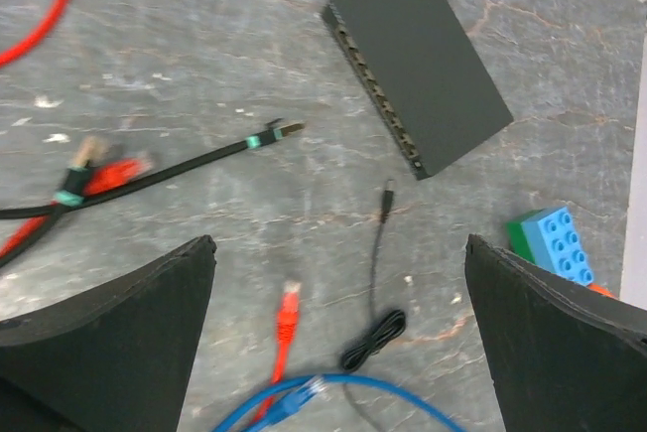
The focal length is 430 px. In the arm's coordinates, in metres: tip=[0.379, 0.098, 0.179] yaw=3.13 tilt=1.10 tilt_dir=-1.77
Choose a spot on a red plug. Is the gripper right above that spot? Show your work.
Red plug: pixel (287, 315)
Going straight down, the gripper lands at: (260, 258)
Error right in the image: about 0.018 m
Error up in the image: about -0.039 m
Image right, in the arm's axes = (cos(yaw), sin(yaw)) = (cos(3.13), sin(3.13)) = (-1.000, 0.012)
Image up, in the arm's axes = (-sin(yaw), cos(yaw)) = (-0.012, -1.000)
Move = error right * image right + error up * image up = 0.018 * (-1.000, 0.012) + (-0.039) * (-0.012, -1.000) = (-0.018, 0.039) m
New position = tip + move = (0.379, 0.098) + (-0.018, 0.039) = (0.361, 0.137) m
Distance to move = sqrt((-0.018)^2 + 0.039^2) = 0.043 m
Lined up (within 0.02 m)? 0.043 >= 0.02, so no
